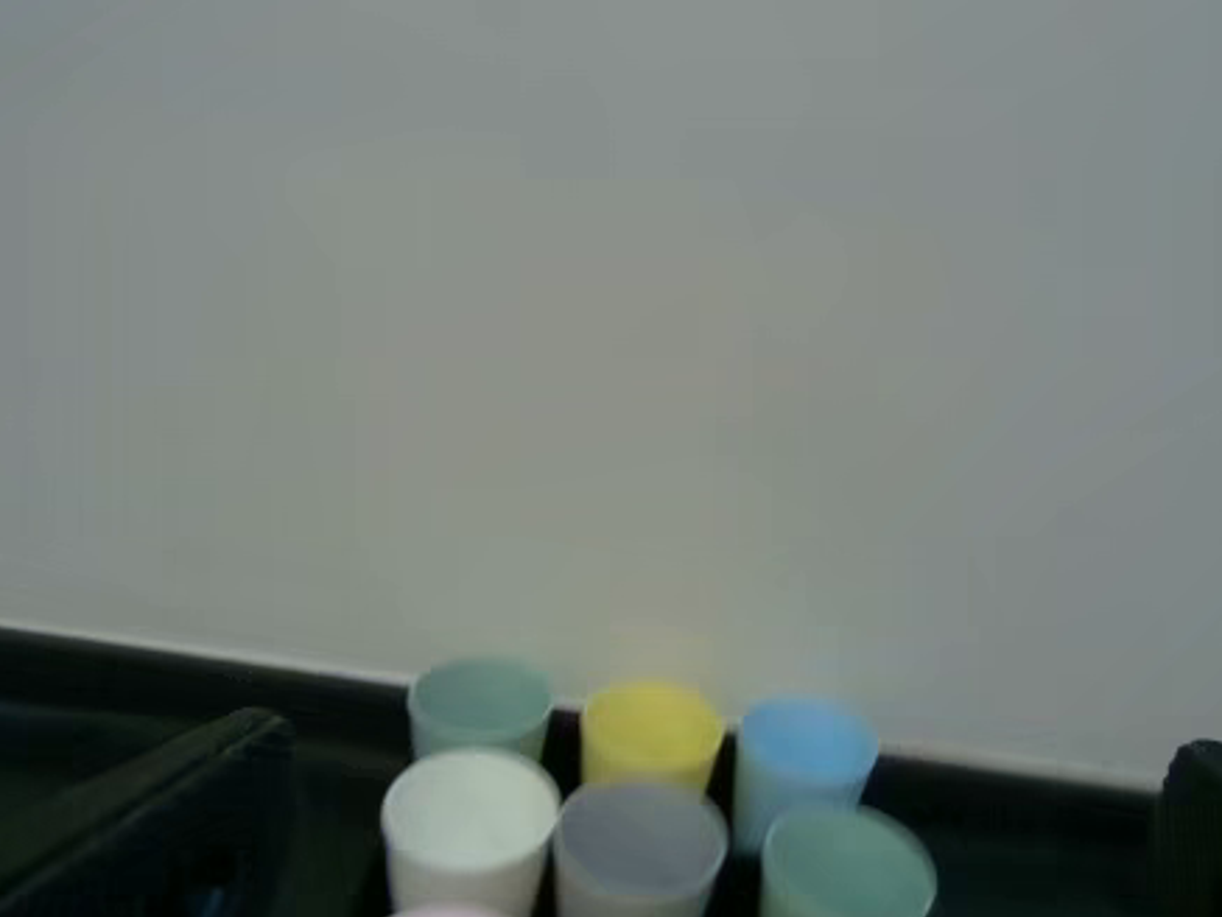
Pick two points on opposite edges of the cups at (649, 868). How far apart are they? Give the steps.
Physical size ≈ 7.8 cm
Edges: (554, 873), (722, 865)
Apparent size = sqrt((722 - 554)^2 + (873 - 865)^2) = 168 px
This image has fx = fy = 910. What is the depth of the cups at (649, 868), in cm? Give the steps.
Depth = focal length * physical size / apparent size = 910 * 7.8 / 168 = 42.2 cm
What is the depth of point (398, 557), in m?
0.545
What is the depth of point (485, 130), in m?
0.453
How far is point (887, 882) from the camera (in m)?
0.433
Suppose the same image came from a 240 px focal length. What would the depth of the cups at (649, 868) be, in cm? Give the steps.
Depth = focal length * physical size / apparent size = 240 * 7.8 / 168 = 11.1 cm
